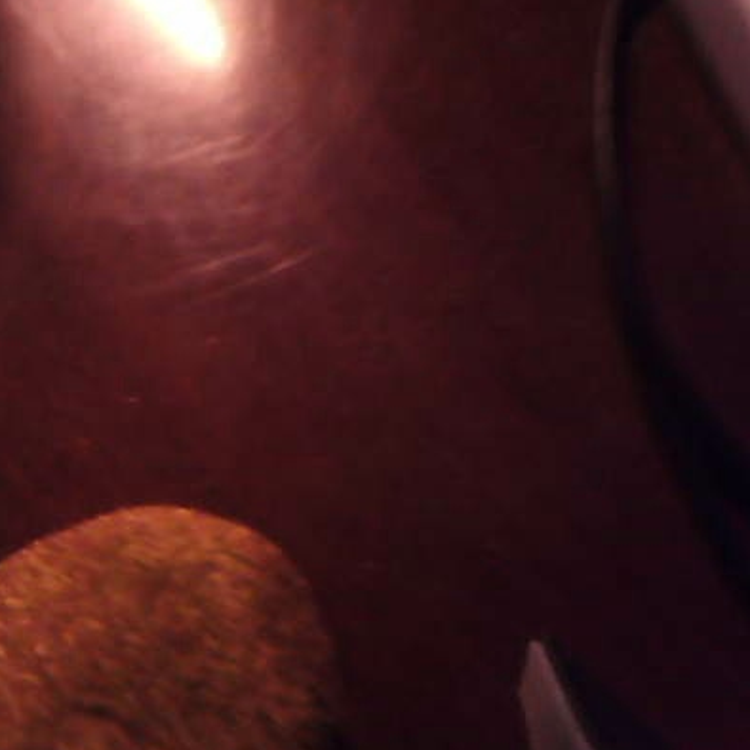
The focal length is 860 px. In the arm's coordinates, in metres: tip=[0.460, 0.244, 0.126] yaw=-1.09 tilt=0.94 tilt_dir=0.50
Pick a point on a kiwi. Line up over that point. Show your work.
Kiwi: at (134, 650)
Going straight down, the gripper lands at: (210, 652)
Offset right in the image ~ -0.009 m
Offset up in the image ~ 0.000 m
Image right, in the arm's axes = (cos(yaw), sin(yaw)) = (cos(-1.09), sin(-1.09)) = (0.462, -0.887)
Image up, in the arm's axes = (-sin(yaw), cos(yaw)) = (0.887, 0.462)
Move = offset right * image right + offset up * image up = -0.009 * (0.462, -0.887) + 0.000 * (0.887, 0.462) = (-0.004, 0.008) m
New position = tip + move = (0.460, 0.244) + (-0.004, 0.008) = (0.456, 0.252) m
Length of the move = sqrt((-0.004)**2 + 0.008**2) = 0.009 m
Lined up to begin with (within 0.02 m)? 0.009 < 0.02, so yes
